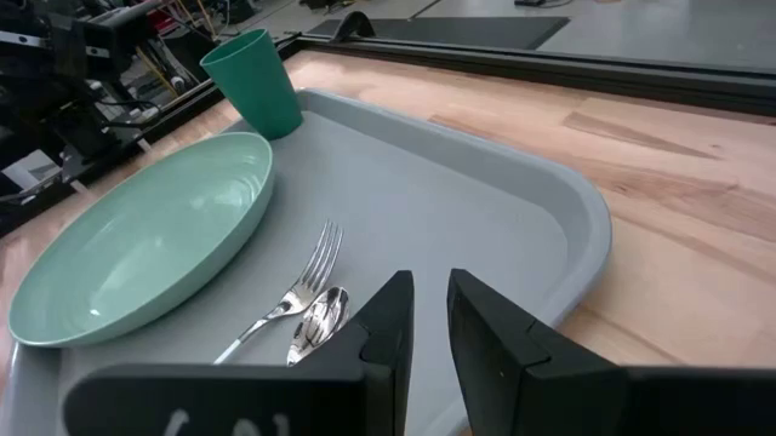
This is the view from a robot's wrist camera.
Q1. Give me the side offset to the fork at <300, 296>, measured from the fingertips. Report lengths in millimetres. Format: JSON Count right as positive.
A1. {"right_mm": -73}

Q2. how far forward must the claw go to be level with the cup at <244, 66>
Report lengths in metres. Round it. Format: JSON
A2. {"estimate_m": 0.33}

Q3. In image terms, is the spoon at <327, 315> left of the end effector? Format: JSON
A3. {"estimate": true}

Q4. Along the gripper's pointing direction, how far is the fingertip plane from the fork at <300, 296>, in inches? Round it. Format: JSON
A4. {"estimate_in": 5}

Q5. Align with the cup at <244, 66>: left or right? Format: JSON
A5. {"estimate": "left"}

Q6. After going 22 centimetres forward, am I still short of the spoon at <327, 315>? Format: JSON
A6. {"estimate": false}

